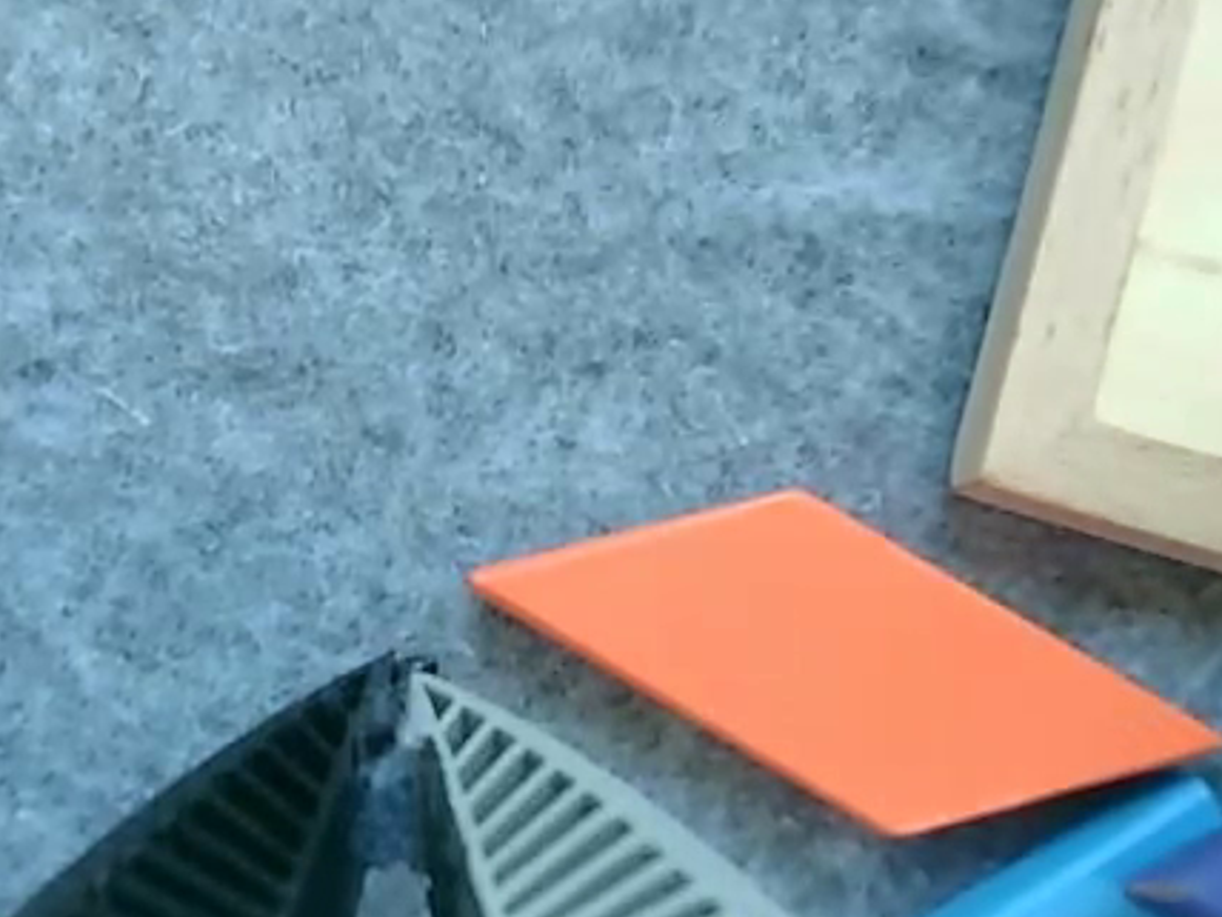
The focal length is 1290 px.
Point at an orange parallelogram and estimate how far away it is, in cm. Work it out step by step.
Position in the image: (769, 618)
Endpoints: (780, 774), (910, 552)
Span in the image = √((910 - 780)² + (774 - 552)²) = 257 px
Actual span ≈ 2.5 cm
Depth = focal length × actual span / span in the image = 1290 × 2.5 / 257 = 12.5 cm
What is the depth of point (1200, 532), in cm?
12.6
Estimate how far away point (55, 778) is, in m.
0.130
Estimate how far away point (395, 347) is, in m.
0.134
